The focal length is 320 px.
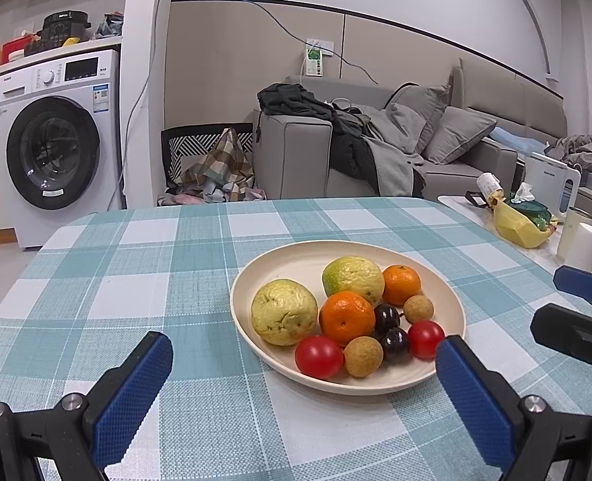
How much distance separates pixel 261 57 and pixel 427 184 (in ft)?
3.671

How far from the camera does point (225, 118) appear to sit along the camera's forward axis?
1.644 metres

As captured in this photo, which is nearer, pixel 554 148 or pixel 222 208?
pixel 222 208

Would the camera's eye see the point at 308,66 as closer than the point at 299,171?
No

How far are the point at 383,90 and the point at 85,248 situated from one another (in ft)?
5.970

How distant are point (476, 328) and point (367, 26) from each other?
195.2cm

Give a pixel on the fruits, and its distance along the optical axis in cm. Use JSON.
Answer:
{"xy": [346, 317], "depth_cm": 21.6}

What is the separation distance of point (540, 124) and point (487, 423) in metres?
3.176

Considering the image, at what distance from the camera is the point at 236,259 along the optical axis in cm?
34.7

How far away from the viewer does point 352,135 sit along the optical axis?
1.181 meters

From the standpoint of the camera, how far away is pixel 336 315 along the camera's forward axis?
21.9 centimetres

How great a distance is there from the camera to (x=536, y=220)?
624 mm

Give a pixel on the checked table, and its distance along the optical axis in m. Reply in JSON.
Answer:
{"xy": [209, 250], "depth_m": 0.362}

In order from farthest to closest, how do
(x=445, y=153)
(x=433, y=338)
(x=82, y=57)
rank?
(x=445, y=153) → (x=82, y=57) → (x=433, y=338)

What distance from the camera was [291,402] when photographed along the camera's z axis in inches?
7.34

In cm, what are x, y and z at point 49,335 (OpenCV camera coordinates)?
(-21.3, 8.2, 20.2)

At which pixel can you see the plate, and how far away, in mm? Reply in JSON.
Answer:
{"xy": [271, 271], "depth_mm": 305}

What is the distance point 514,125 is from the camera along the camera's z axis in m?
1.987

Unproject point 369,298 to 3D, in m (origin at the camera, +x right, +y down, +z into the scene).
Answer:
(0.059, 0.046, 0.246)

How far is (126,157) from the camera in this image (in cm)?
112.7
